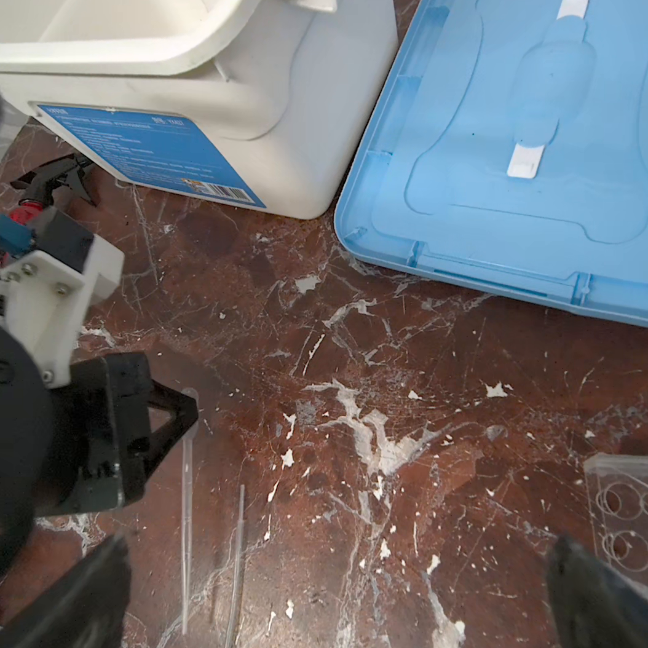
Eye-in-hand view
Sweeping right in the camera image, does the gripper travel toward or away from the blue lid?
Toward

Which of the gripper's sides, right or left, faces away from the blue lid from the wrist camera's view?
Left

